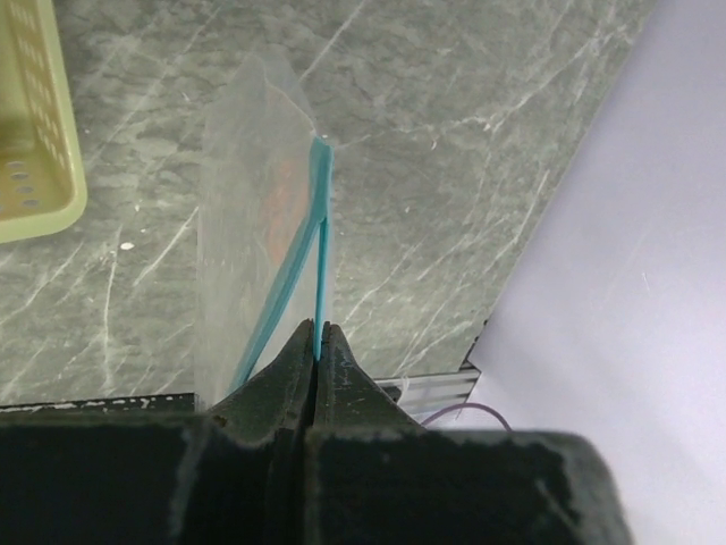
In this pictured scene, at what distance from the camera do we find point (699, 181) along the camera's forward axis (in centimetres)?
59.8

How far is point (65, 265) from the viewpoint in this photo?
314 millimetres

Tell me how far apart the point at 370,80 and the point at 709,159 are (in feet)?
1.480

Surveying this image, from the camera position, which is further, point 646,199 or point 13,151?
point 646,199

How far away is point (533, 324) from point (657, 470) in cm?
23.2

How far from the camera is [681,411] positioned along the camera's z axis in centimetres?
59.1

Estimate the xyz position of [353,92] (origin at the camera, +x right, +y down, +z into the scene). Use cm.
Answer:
(-0.8, -14.3, 39.1)

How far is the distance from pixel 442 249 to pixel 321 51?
0.906 feet

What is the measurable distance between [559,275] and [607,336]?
0.104 meters

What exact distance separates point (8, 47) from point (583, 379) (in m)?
0.694

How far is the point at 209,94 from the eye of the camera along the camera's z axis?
32.1cm

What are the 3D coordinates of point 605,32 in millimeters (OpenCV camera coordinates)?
(273, -271, 561)

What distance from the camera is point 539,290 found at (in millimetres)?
723

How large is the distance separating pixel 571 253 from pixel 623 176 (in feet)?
0.392

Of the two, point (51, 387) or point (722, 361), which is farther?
point (722, 361)

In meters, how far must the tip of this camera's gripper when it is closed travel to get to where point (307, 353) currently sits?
0.034

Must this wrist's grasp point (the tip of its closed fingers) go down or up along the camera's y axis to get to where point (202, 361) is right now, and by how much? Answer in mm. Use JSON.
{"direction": "down", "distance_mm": 59}

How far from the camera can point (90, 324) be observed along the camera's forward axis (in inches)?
13.57

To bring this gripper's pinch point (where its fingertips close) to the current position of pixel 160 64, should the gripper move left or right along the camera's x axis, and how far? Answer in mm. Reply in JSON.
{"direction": "left", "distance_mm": 112}

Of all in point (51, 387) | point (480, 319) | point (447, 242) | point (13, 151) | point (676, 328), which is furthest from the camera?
point (480, 319)

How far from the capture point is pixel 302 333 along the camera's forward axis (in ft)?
0.428

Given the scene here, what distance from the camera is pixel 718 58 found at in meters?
0.597

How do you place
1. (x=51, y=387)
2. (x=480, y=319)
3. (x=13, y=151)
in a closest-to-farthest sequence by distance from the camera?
1. (x=13, y=151)
2. (x=51, y=387)
3. (x=480, y=319)

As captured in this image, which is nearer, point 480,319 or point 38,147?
point 38,147

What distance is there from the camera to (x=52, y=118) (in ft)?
0.711

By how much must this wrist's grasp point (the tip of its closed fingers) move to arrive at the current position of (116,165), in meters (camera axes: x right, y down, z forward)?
(-0.145, -0.087, 0.157)

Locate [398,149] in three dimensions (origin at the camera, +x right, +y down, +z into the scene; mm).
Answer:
(32, -112, 450)
